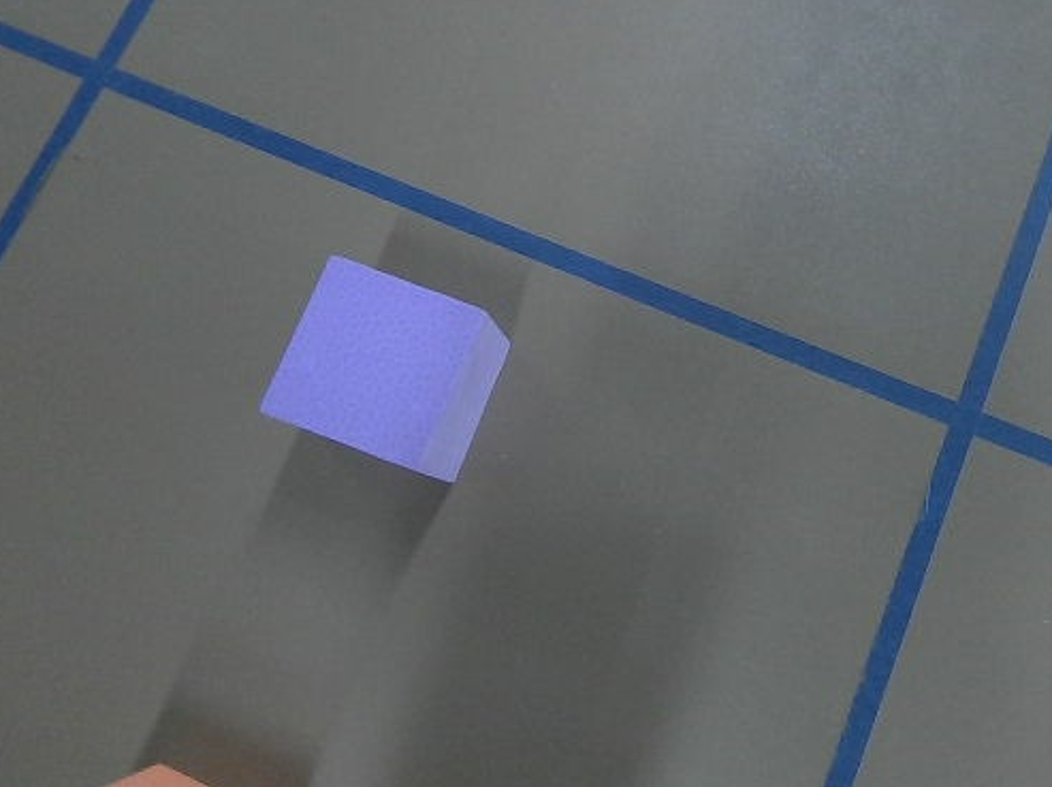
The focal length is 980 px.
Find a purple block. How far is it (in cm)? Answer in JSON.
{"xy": [387, 372], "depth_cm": 34.8}
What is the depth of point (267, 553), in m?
0.392
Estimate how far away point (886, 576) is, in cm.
38.8
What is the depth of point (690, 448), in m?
0.400
